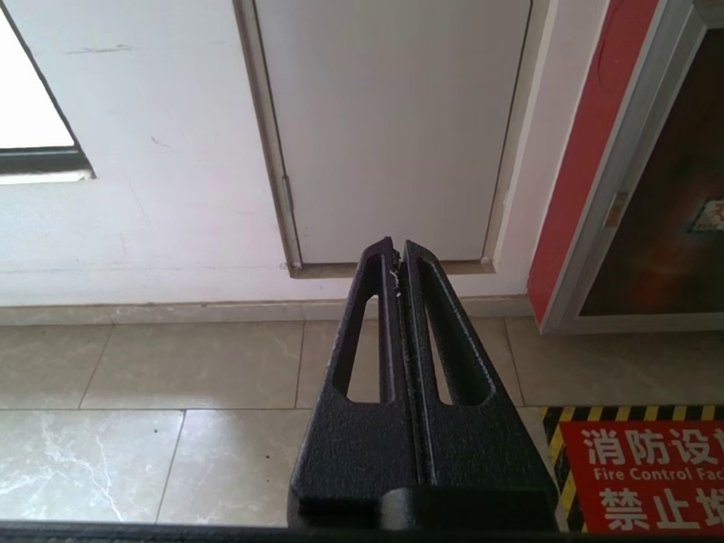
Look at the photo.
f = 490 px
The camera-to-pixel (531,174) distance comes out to 1.123 m.
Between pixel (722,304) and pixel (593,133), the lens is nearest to pixel (593,133).
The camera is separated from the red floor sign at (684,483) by 1.123 m.
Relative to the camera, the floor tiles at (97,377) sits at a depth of 1.370 m.
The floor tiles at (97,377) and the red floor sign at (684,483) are 1.525 m apart.
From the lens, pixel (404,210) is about 1.236 m away.
